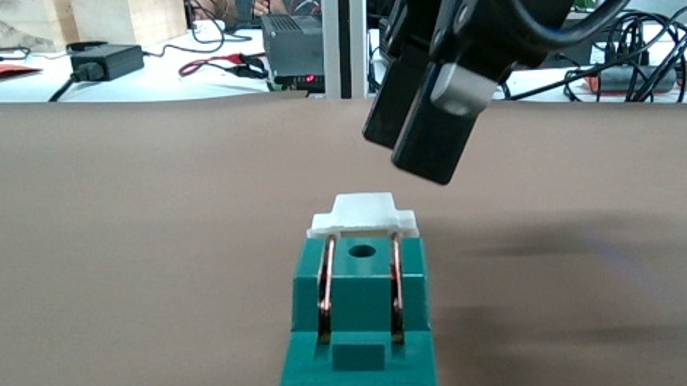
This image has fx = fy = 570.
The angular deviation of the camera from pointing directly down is 68°.
